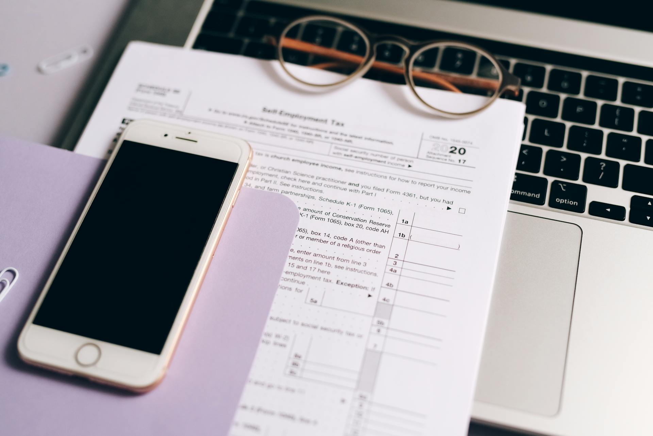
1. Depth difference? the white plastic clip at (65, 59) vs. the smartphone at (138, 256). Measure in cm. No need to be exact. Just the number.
8
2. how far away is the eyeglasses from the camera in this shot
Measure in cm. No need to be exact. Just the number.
33
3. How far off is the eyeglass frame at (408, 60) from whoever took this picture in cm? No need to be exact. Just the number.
31
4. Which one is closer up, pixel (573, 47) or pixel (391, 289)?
pixel (391, 289)
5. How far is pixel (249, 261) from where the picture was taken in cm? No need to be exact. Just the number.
27
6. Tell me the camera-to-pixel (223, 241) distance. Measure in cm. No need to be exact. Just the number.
28
